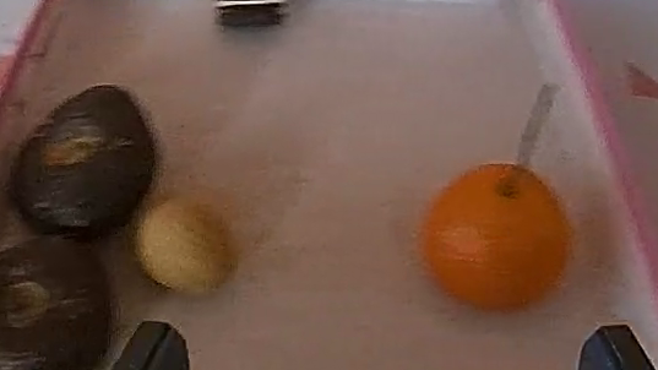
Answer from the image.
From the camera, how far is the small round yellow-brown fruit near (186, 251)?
188 millimeters
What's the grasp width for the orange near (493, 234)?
39 millimeters
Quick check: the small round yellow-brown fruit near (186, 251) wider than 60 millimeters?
no
